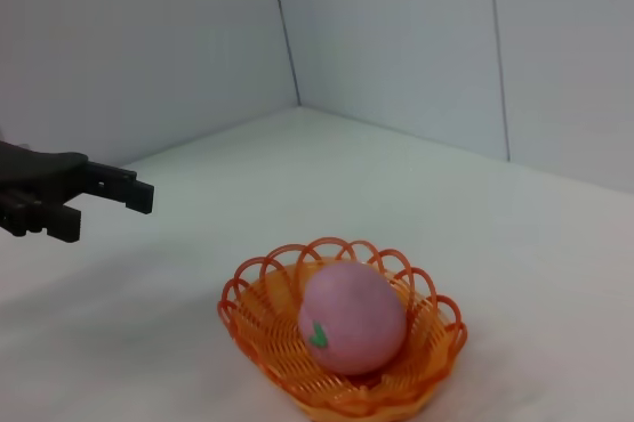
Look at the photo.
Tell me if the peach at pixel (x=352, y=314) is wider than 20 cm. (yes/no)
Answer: No.
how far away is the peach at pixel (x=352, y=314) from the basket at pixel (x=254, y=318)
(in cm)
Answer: Around 9.8 cm.
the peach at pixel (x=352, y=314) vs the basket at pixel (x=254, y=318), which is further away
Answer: The basket.
